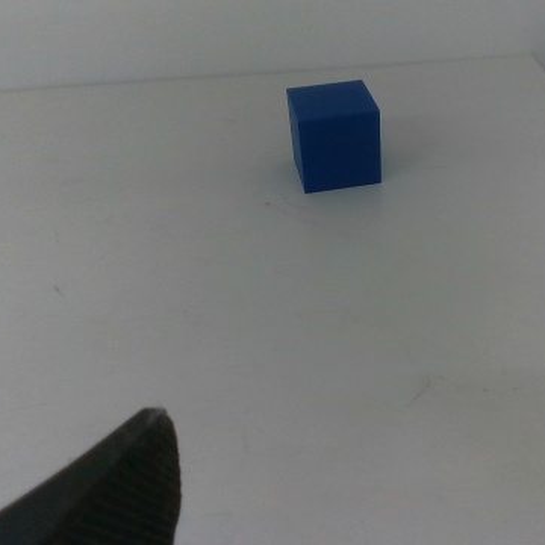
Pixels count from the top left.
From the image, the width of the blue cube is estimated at 0.055 meters.
